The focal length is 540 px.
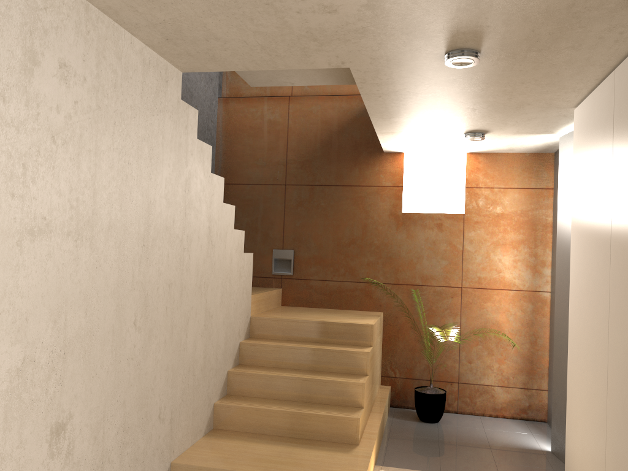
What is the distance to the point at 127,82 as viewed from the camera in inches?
104

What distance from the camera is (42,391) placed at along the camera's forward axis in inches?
83.8

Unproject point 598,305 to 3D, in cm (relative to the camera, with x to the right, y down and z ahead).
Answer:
(155, 38, 296)

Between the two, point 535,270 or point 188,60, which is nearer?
point 188,60

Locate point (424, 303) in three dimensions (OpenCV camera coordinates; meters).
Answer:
(1.08, 0.66, 5.33)

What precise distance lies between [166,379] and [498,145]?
3.50 m

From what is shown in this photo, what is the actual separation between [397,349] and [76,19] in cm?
413

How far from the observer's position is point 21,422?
79.5 inches

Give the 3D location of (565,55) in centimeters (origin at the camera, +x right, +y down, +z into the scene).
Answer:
(125, -90, 271)

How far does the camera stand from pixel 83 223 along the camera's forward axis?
2.34m

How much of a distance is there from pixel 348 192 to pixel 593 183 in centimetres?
271

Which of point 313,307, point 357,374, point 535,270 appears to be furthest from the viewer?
point 313,307

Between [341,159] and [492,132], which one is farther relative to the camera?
[341,159]

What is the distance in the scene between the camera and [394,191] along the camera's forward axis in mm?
5432

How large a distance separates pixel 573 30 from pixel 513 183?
2915 mm

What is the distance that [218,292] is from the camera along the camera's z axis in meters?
3.91

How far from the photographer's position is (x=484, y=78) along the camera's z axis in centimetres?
310

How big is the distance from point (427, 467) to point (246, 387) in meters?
1.43

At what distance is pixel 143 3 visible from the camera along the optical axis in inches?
91.6

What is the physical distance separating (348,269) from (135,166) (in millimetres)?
3095

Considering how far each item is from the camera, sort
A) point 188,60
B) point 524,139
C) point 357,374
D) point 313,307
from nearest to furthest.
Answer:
point 188,60 < point 357,374 < point 524,139 < point 313,307

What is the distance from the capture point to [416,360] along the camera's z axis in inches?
210

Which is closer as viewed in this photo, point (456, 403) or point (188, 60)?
point (188, 60)
